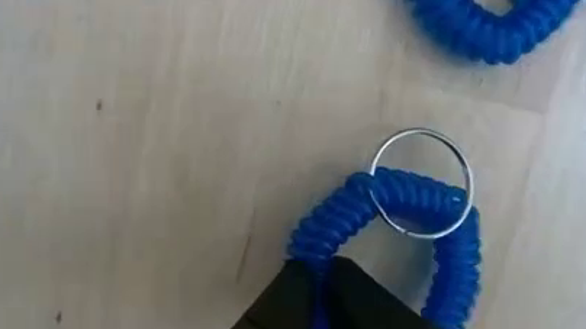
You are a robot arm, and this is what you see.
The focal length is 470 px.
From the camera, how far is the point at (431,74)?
11.1 centimetres.
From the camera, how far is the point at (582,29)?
12.1 centimetres.
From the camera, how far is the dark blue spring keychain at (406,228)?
11.1 centimetres.
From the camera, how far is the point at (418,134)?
11.2 centimetres.
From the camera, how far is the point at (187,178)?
9.9 centimetres.
